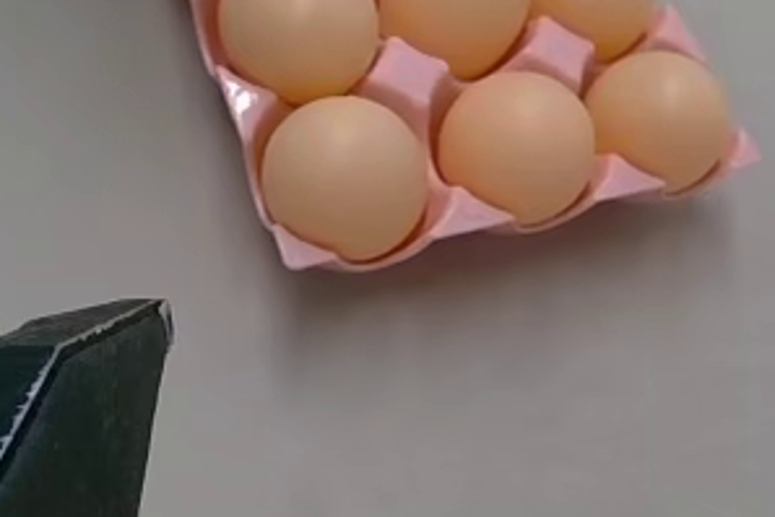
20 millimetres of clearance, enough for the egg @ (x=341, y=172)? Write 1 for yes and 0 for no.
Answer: 0
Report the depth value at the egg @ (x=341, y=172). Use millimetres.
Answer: From where the picture was taken, the egg @ (x=341, y=172) is about 228 millimetres away.
